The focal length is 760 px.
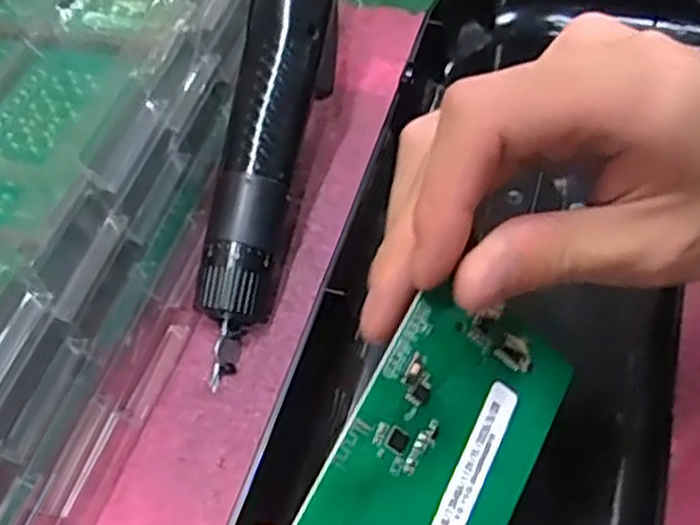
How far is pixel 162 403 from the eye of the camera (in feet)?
1.093

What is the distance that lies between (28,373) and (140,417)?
0.062 metres

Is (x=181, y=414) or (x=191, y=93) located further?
(x=191, y=93)

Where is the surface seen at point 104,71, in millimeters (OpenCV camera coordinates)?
(-112, -87, 358)

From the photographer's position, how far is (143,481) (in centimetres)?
31.1

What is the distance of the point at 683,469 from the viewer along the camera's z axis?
29.2 centimetres

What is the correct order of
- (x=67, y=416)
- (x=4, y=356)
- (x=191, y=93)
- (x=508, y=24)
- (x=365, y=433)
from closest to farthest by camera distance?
(x=365, y=433), (x=4, y=356), (x=67, y=416), (x=191, y=93), (x=508, y=24)

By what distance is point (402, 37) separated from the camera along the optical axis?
0.462m

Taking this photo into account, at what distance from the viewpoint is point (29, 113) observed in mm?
345

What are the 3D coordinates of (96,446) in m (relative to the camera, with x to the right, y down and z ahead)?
(-0.104, 0.076, 0.311)

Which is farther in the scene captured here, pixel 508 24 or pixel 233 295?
pixel 508 24

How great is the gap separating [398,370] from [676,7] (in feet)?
1.064

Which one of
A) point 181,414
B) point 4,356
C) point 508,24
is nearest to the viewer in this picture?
point 4,356

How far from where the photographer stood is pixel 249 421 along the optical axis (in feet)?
1.058

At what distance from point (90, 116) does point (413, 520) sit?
236mm

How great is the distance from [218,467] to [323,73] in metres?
0.192

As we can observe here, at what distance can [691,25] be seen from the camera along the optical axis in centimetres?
41.8

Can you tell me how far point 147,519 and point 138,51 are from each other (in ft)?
0.685

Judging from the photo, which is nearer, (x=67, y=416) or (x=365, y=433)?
(x=365, y=433)

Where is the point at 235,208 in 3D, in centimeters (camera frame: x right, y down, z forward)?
(-5.0, -2.3, 33.9)

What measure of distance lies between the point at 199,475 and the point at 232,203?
0.118 m

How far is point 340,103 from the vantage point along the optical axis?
43.4 cm

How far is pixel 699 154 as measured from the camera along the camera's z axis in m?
0.185
